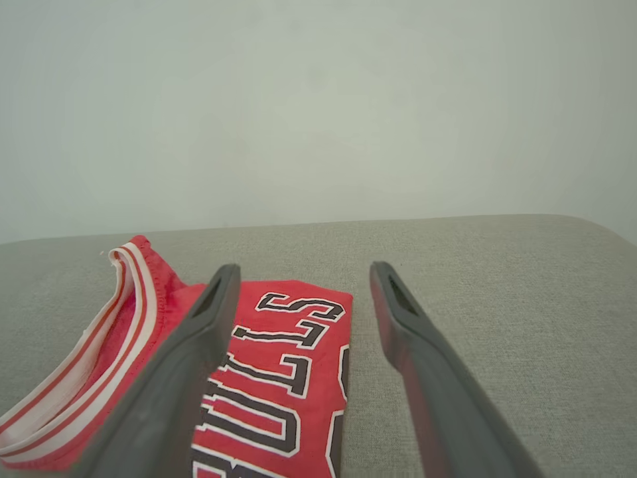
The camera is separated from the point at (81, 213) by 72.5 centimeters.
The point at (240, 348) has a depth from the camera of 21.5 centimeters.
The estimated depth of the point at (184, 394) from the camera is 6.8 centimeters.
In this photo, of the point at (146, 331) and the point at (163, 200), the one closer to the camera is the point at (146, 331).
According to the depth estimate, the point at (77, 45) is 58.5 centimeters from the camera.
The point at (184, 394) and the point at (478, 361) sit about 22.3 centimeters from each other.
